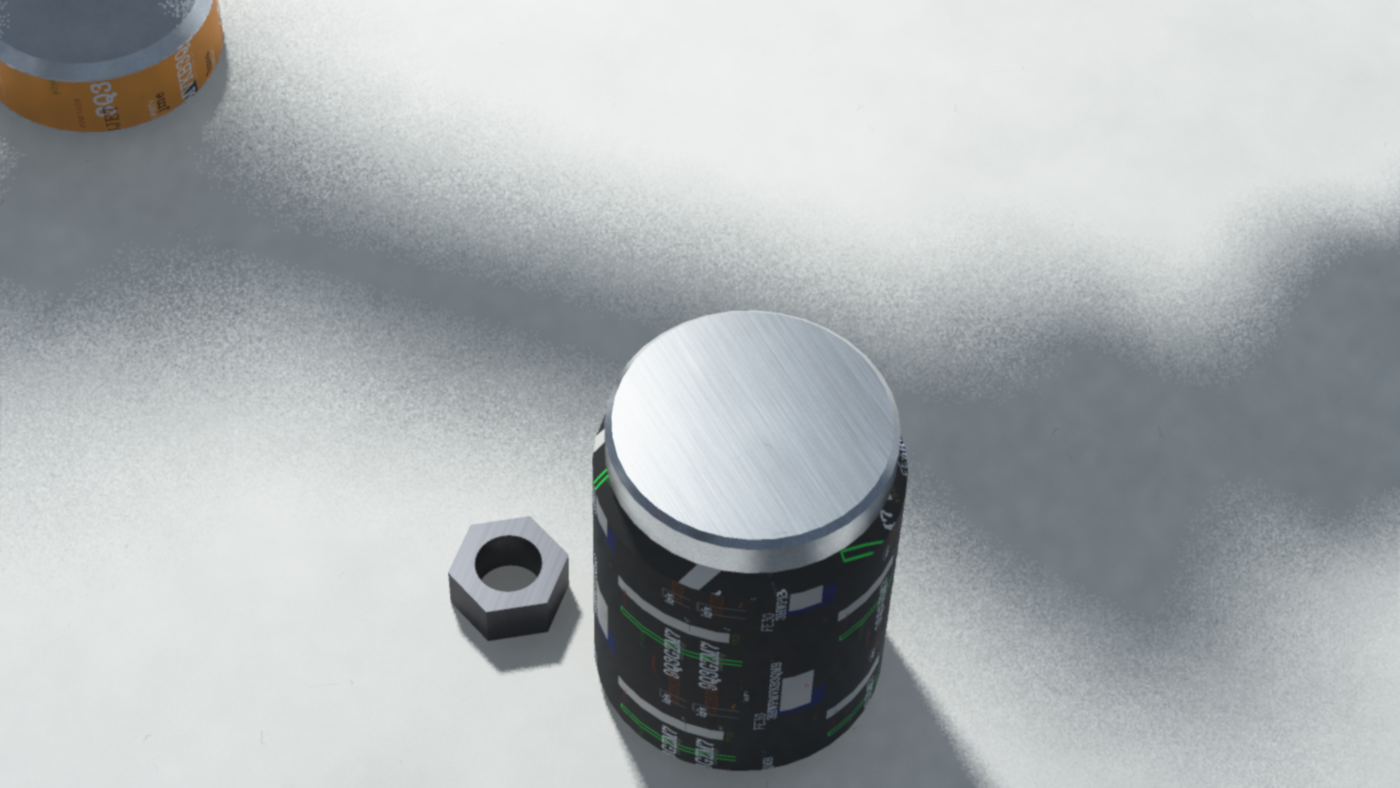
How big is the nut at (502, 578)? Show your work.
True size ≈ 3.6 cm
Endpoints: (449, 587), (568, 569)
Apparent size = √((568 - 449)² + (587 - 569)²) = 120 px
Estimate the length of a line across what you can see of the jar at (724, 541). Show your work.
True size ≈ 8.4 cm
Endpoints: (593, 541), (898, 541)
Apparent size = 898 - 593 = 305 px
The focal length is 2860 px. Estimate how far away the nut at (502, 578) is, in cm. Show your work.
Distance from the camera = focal length × true size / apparent size = 2860 × 3.6 / 120 = 85.8 cm
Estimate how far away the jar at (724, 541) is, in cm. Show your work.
Distance from the camera = focal length × true size / apparent size = 2860 × 8.4 / 305 = 78.8 cm
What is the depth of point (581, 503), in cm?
90.1
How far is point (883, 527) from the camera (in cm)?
77.5
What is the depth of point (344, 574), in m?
0.88
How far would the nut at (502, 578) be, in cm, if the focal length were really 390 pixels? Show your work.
Distance from the camera = focal length × true size / apparent size = 390 × 3.6 / 120 = 11.7 cm
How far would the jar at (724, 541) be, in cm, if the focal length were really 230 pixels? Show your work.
Distance from the camera = focal length × true size / apparent size = 230 × 8.4 / 305 = 6.3 cm
